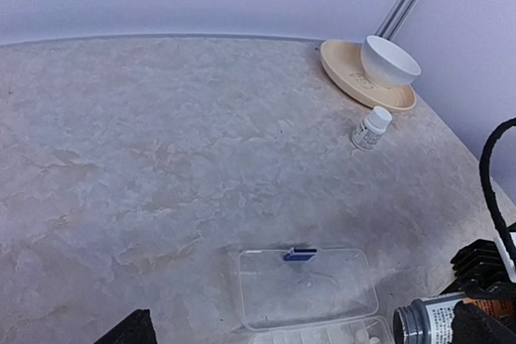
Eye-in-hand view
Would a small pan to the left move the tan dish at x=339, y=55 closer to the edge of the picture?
yes
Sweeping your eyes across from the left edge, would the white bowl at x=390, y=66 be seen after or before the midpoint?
after
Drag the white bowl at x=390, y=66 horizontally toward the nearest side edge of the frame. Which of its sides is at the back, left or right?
left
